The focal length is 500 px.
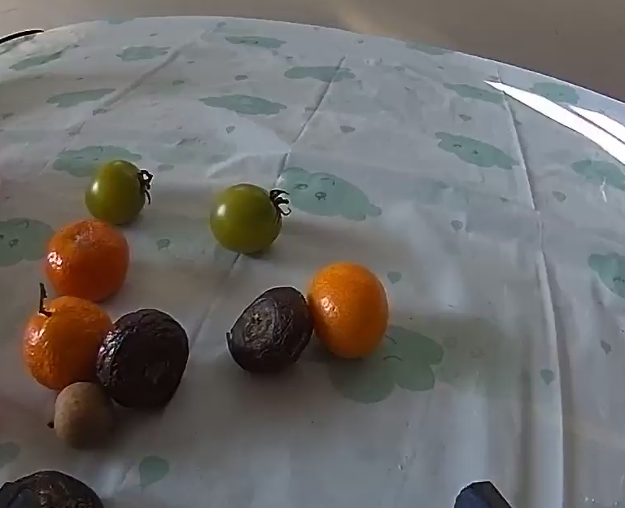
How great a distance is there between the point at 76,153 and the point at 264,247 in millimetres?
185

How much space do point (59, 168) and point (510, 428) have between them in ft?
1.06

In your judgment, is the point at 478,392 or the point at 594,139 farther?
the point at 594,139

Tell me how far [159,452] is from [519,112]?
435 millimetres

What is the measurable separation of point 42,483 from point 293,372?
0.11 m

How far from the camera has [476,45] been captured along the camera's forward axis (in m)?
0.87

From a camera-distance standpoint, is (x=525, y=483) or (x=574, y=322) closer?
(x=525, y=483)

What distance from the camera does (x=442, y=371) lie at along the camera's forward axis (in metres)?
0.21

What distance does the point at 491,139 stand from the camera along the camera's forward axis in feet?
1.28

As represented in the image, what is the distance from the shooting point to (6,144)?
35.2 cm

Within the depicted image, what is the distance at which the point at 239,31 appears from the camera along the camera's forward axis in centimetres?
56.5

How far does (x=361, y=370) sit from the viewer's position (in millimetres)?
210

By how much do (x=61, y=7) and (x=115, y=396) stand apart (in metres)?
1.14

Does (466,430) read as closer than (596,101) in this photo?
Yes

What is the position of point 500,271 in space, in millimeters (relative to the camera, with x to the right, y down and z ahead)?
(105, 7, 267)

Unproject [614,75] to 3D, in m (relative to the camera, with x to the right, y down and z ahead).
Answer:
(0.590, -0.371, 0.810)

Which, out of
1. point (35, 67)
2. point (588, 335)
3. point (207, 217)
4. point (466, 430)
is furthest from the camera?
point (35, 67)

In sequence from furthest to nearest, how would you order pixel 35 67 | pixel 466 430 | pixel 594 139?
pixel 35 67
pixel 594 139
pixel 466 430

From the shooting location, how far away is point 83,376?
6.90 inches

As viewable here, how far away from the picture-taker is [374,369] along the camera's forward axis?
21.1 cm

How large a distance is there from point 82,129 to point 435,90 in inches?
12.54

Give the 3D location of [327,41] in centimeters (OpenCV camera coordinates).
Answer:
(2.3, -24.6, 54.5)

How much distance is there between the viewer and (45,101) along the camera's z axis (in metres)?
0.42
